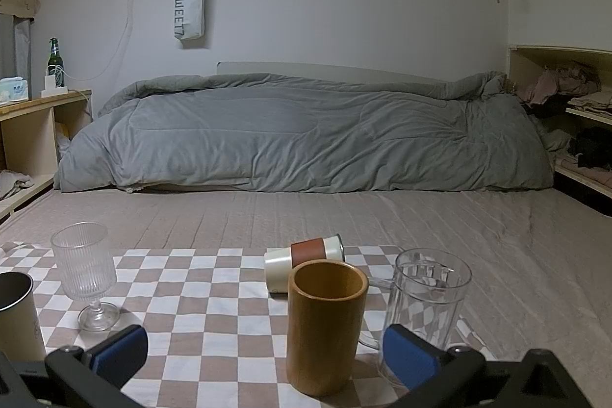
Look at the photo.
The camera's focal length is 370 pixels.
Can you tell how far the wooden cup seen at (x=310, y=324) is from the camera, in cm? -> 30.1 centimeters.
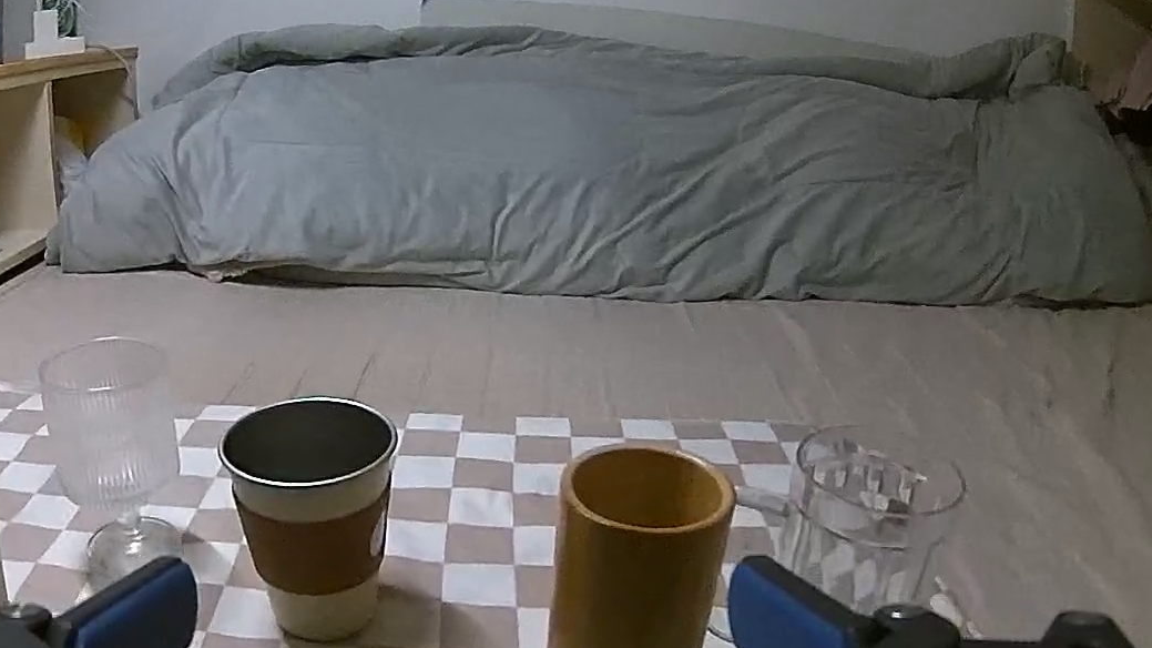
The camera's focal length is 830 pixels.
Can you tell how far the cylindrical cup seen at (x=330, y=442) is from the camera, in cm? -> 40.9 centimeters.
